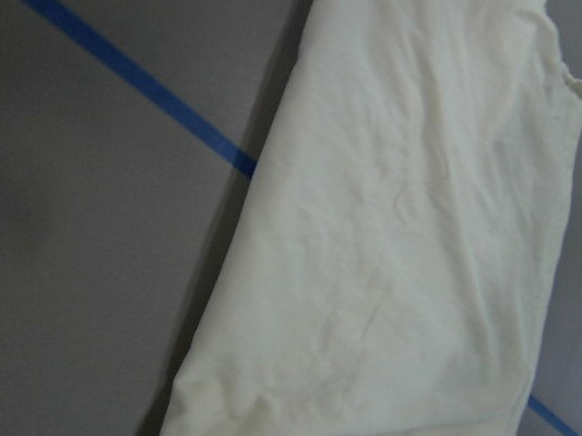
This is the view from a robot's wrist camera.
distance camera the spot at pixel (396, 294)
Close to 32.1 cm.

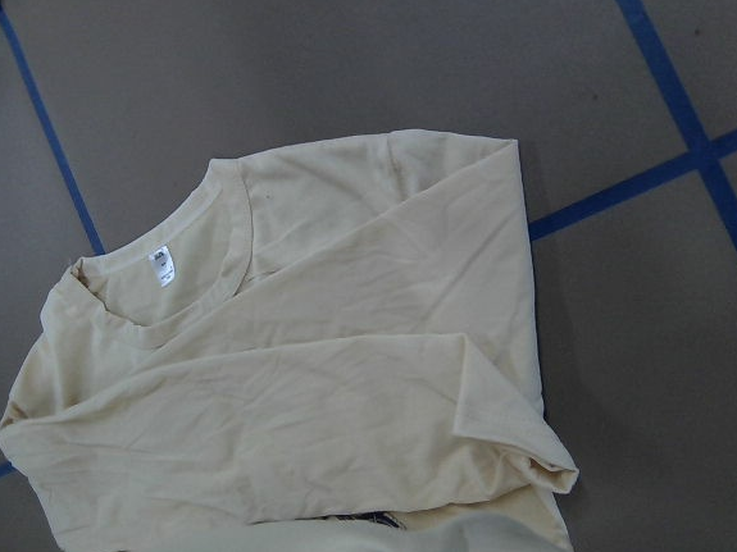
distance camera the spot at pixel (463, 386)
Close to 33.5 cm.

